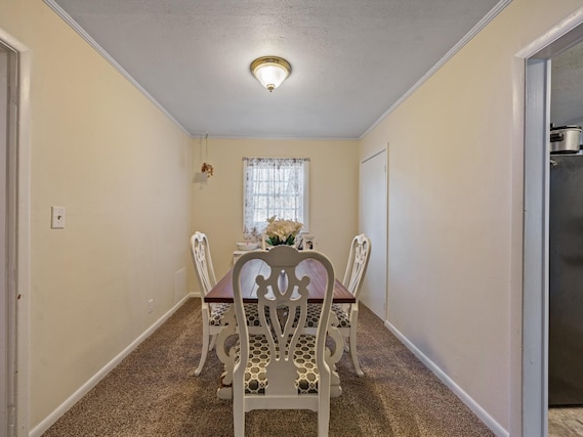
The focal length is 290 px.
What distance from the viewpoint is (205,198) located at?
3986 millimetres

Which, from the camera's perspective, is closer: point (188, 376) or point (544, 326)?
point (544, 326)

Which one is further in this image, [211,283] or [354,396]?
[211,283]

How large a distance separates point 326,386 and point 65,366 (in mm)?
1495

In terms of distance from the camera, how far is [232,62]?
2.09 m

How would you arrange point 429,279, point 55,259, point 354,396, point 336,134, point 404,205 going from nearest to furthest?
1. point 55,259
2. point 354,396
3. point 429,279
4. point 404,205
5. point 336,134

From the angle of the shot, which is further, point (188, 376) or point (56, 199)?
point (188, 376)

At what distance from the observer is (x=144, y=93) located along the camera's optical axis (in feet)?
8.40

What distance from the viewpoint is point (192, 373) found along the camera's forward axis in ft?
6.67

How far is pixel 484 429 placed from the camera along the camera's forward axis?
1.57 metres

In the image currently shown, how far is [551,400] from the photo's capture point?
1.75 m

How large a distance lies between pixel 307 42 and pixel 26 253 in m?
1.97

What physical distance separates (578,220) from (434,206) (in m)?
0.76

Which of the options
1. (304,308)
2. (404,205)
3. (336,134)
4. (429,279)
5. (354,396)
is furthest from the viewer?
(336,134)

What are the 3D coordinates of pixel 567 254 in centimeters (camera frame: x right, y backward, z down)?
(159, -170, 21)

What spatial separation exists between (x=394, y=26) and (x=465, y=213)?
47.9 inches

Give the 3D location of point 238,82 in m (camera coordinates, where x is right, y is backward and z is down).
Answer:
(-0.46, -2.40, -1.15)

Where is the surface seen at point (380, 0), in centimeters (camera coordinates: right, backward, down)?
(46, -151, -114)

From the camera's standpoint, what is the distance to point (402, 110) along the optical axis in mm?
2747

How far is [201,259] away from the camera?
214cm

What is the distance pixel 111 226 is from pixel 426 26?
246 centimetres

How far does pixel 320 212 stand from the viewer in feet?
13.4

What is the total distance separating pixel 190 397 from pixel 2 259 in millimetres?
1266
